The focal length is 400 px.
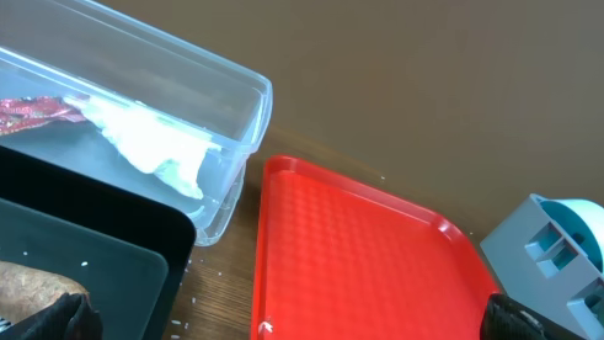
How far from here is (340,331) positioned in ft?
1.072

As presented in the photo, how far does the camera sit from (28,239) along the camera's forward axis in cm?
26.9

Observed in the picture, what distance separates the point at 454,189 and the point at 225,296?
49.2cm

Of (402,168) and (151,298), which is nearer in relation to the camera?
(151,298)

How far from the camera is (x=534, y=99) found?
602 millimetres

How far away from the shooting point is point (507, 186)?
26.62 inches

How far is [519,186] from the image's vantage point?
0.676 m

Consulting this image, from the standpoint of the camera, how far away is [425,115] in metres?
0.615

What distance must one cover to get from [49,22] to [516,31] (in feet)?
1.910

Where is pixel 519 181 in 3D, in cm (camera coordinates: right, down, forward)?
(36.2, 2.0, 67.0)

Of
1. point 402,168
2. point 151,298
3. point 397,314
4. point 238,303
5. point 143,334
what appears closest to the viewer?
point 143,334

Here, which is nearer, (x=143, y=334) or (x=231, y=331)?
(x=143, y=334)

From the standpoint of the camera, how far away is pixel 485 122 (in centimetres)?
62.0

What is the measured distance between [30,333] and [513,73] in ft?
2.121

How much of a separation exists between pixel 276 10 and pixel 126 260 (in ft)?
1.287

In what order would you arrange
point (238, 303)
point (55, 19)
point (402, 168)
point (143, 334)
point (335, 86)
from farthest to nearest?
point (402, 168) → point (335, 86) → point (55, 19) → point (238, 303) → point (143, 334)

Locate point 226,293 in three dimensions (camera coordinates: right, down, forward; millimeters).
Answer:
(-59, 97, 310)

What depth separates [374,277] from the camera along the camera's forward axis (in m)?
0.408

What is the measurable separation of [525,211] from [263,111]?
0.391 metres

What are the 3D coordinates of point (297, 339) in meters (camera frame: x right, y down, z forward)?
(-0.004, 0.129, 0.301)

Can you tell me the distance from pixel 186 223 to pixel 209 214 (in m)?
0.069

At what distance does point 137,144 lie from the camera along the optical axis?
35.6 centimetres

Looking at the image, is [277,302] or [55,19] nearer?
[277,302]
